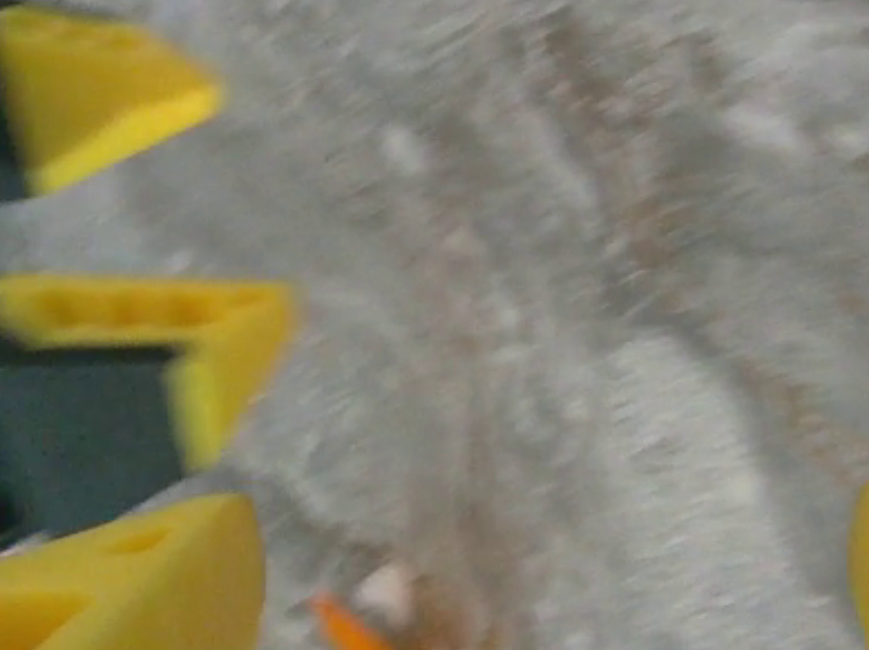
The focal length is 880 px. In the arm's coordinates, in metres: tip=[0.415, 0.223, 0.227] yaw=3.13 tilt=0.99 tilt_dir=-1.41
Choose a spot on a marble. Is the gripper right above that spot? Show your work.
Marble: at (729, 141)
Where the gripper would land: (734, 642)
Gap right in the image ≈ 0.021 m
Gap up in the image ≈ 0.176 m
Image right, in the arm's axes = (cos(yaw), sin(yaw)) = (cos(3.13), sin(3.13)) = (-1.000, 0.012)
Image up, in the arm's axes = (-sin(yaw), cos(yaw)) = (-0.012, -1.000)
Move = gap right × image right + gap up × image up = 0.021 × (-1.000, 0.012) + 0.176 × (-0.012, -1.000) = (-0.023, -0.176) m
New position = tip + move = (0.415, 0.223) + (-0.023, -0.176) = (0.392, 0.047) m
Distance to move = √((-0.023)² + (-0.176)²) = 0.177 m
Lined up (within 0.02 m)? 0.177 ≥ 0.02, so no
